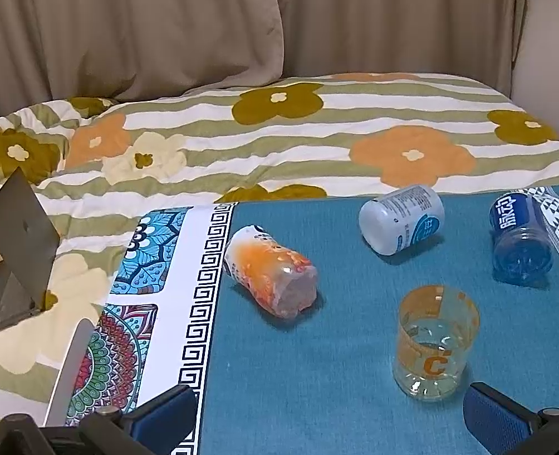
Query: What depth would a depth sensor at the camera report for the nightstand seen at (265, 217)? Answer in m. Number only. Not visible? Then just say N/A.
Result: N/A
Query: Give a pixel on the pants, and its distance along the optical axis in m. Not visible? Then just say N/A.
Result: N/A
Query: Locate a teal tablecloth and estimate the distance from the camera (m). Not visible? Then just say N/A.
Result: (327, 352), 0.353 meters
Query: i need the depth for point (94, 405)
Answer in m. Number only.
Result: 0.327
